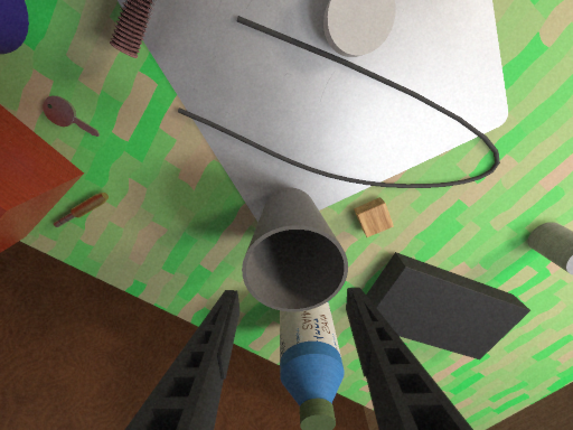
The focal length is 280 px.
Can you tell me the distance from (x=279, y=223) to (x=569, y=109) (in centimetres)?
30.4

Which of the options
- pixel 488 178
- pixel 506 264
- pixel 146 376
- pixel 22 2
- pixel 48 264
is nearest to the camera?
pixel 22 2

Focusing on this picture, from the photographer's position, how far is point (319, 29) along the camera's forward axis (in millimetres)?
231

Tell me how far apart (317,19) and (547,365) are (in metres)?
0.589

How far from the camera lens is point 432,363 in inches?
16.68

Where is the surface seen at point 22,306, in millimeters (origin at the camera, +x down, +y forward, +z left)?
(142, 432, 411)

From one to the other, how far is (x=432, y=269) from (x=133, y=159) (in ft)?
1.151

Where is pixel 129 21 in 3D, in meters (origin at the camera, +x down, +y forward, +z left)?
(-0.139, 0.200, 0.113)

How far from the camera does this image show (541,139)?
0.911 ft

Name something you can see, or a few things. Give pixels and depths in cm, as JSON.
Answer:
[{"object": "cap", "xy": [358, 25], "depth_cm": 21.3}, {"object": "block", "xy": [374, 217], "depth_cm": 29.3}, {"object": "bottle", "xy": [311, 364], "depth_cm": 25.5}, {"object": "box", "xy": [443, 307], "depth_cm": 33.3}, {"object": "key", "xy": [65, 114], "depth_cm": 25.2}, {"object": "cup", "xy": [293, 255], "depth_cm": 27.8}]

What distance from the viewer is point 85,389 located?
0.405 metres

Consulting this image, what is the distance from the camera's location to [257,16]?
8.89 inches

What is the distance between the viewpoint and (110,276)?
0.335 metres

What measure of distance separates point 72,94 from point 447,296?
1.436 ft

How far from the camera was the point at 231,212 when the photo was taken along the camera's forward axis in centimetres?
30.3

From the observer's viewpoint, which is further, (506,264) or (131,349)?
(131,349)

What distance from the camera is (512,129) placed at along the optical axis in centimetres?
27.2

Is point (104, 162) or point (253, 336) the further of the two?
point (253, 336)
